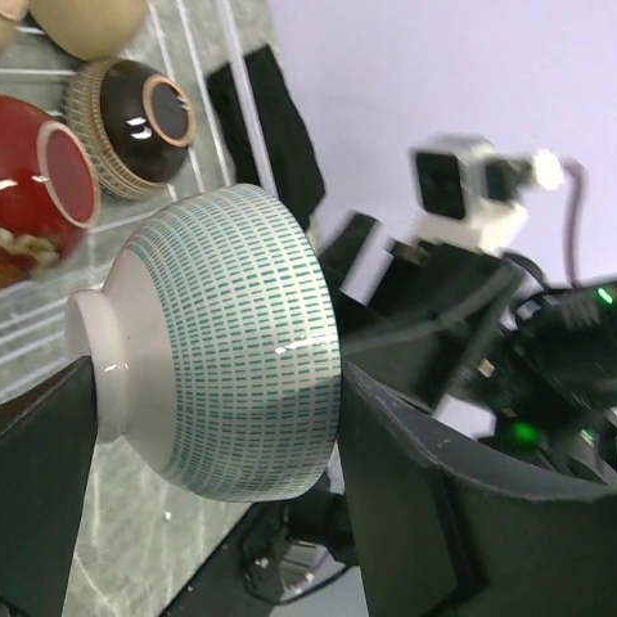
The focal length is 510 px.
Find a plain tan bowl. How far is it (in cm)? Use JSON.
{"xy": [93, 28], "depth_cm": 36.9}
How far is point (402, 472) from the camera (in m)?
0.09
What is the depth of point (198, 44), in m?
0.55
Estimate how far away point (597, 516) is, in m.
0.04
